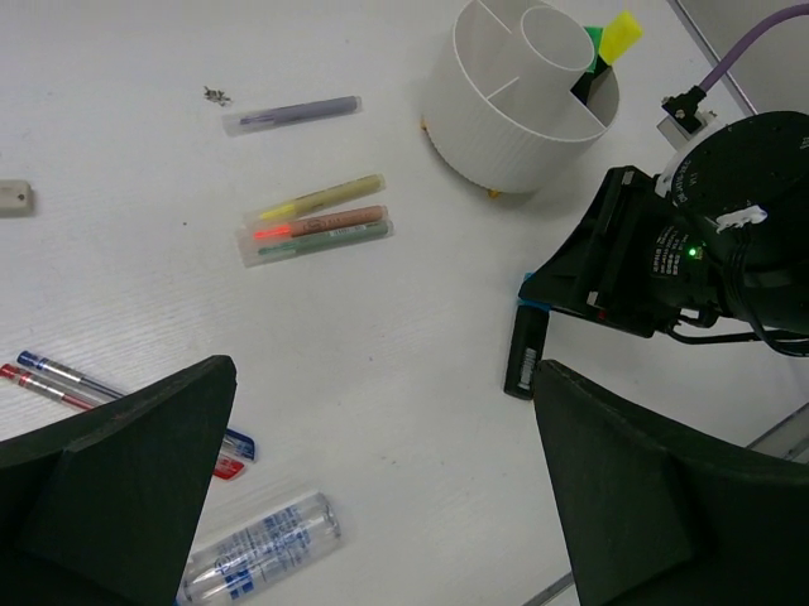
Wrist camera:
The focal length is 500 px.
**Question:** which one closer to gripper, the white organizer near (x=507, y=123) or the yellow cap near (x=625, y=30)?
**Answer:** The white organizer.

